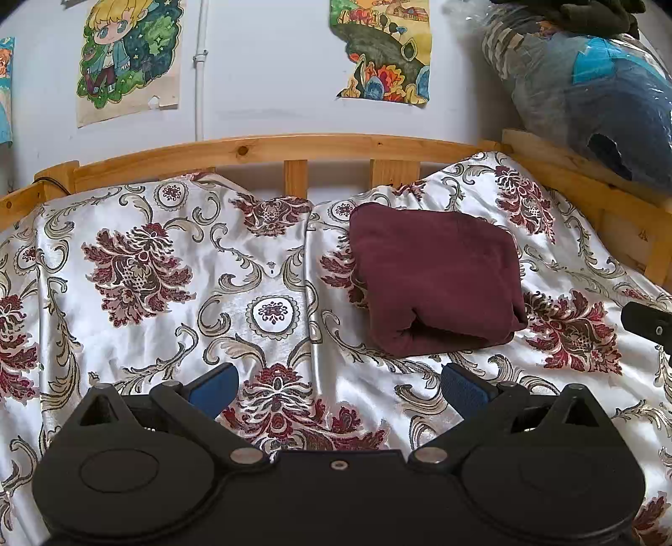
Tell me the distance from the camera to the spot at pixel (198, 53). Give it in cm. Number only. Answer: 46.2
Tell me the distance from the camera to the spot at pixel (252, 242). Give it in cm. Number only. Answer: 50.0
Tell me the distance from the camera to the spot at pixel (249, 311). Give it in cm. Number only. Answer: 36.7
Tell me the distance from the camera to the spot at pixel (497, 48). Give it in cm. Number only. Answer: 49.6
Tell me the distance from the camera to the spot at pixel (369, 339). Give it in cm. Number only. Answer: 36.3
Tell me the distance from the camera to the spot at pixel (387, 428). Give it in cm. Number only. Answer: 24.4
